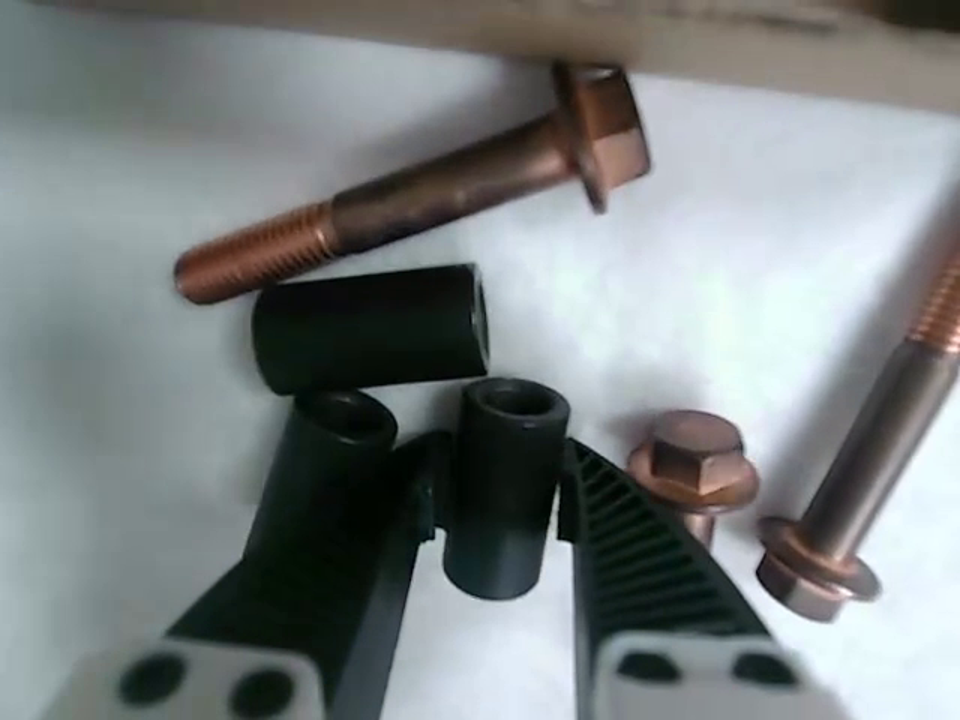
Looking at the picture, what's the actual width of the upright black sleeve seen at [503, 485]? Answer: About 1.9 centimeters.
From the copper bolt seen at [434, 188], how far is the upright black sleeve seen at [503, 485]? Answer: Close to 5.4 centimeters.
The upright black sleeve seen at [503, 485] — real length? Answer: I'd put the upright black sleeve seen at [503, 485] at 4.3 centimeters.
